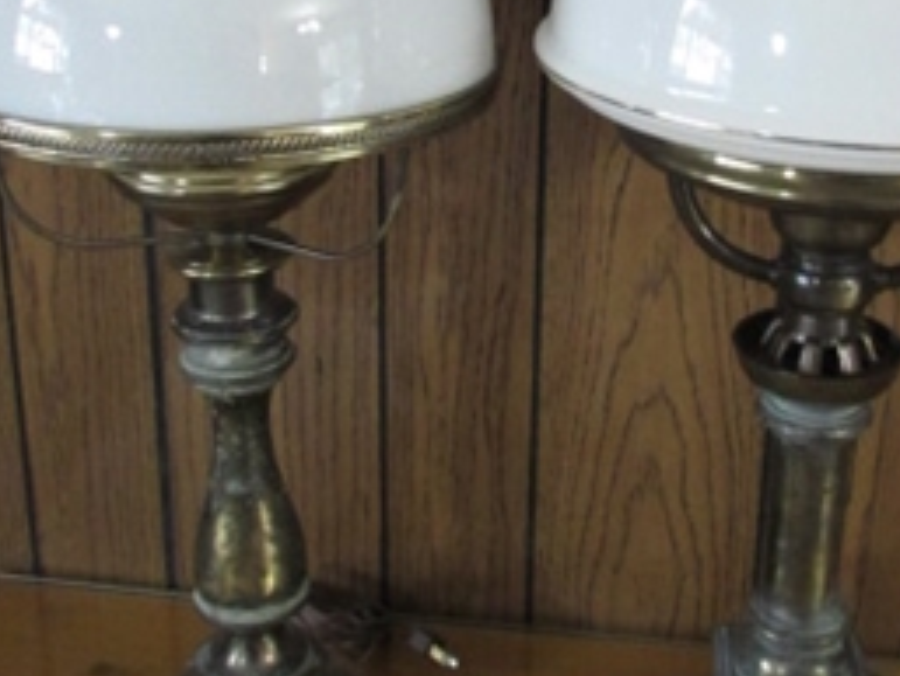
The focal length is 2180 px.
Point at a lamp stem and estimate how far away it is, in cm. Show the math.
Pixel: (243, 436)
Edge pixels: (229, 236), (253, 625)
Size in the image = √((253 − 229)² + (625 − 236)²) = 390 px
Actual size ≈ 19.2 cm
Depth = focal length × actual size / size in the image = 2180 × 19.2 / 390 = 107.3 cm
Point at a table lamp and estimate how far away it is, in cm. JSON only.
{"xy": [225, 117], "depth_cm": 91.6}
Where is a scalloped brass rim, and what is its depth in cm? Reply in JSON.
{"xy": [204, 145], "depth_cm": 91.7}
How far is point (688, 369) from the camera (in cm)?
126.1
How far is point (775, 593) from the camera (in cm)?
107.6
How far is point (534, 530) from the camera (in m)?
1.30
